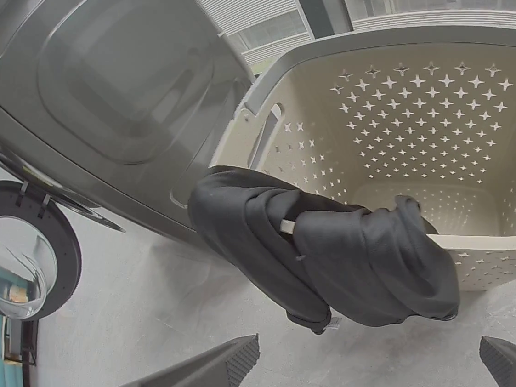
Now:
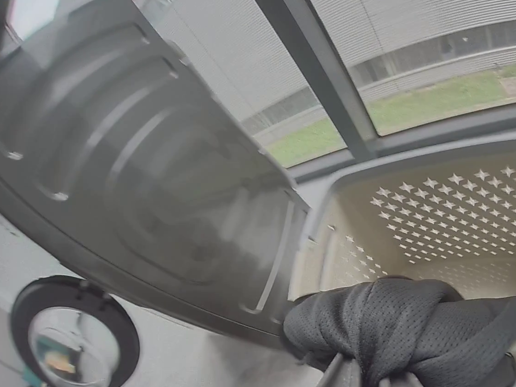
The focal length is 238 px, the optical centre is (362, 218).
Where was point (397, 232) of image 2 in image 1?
[357, 134]
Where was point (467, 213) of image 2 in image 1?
[439, 119]
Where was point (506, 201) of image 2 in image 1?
[484, 110]
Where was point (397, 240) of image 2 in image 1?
[356, 144]
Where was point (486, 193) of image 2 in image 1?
[463, 95]
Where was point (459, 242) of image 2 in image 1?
[425, 158]
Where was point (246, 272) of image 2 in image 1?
[180, 160]
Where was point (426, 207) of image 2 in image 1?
[393, 104]
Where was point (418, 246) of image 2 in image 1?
[379, 155]
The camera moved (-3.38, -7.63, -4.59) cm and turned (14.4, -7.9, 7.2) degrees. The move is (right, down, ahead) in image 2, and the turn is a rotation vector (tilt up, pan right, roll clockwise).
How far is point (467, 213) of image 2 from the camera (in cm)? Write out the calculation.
In image 1: (439, 119)
Lens distortion: too large to triangulate
Depth by eye: about 41.5 cm
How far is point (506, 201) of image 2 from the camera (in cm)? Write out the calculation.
In image 1: (484, 110)
Lens distortion: too large to triangulate
Depth by eye: about 36.9 cm
